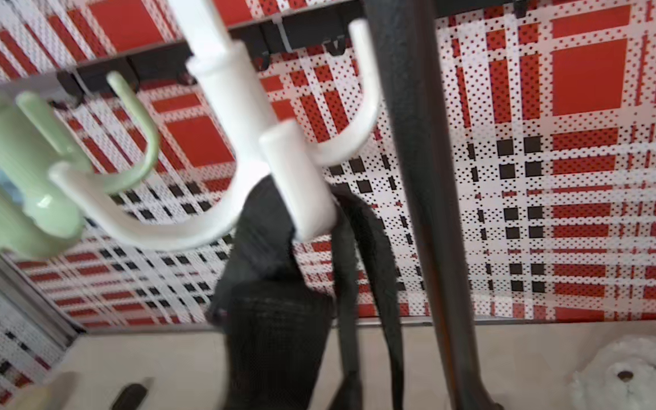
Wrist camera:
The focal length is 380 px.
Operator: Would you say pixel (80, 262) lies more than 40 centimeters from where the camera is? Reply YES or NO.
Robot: YES
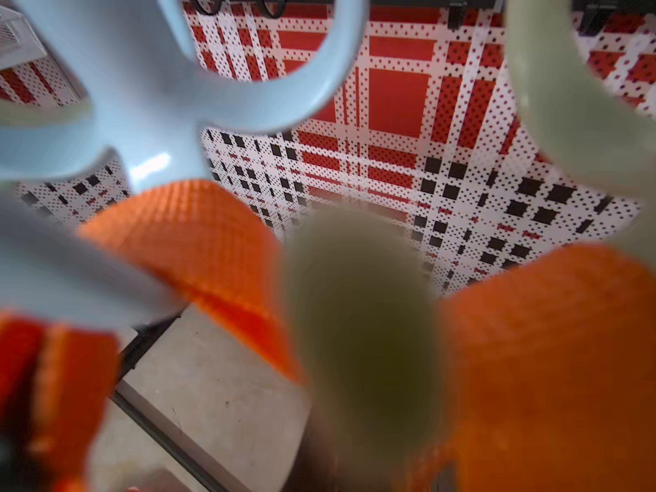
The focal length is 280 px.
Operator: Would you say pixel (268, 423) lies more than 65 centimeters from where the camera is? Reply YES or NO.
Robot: NO
